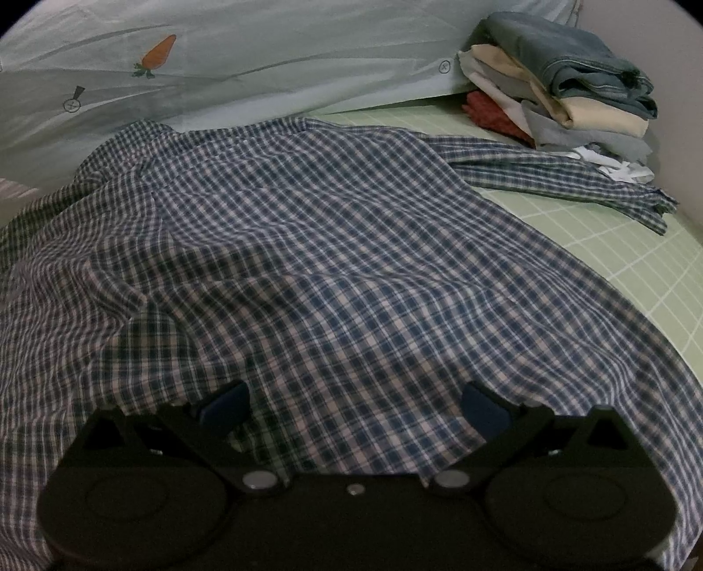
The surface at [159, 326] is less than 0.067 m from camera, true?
No
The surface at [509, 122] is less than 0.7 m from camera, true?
Yes
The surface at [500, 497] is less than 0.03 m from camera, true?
No
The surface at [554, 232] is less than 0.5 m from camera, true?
Yes
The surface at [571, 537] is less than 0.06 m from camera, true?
Yes
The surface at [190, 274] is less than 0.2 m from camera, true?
Yes
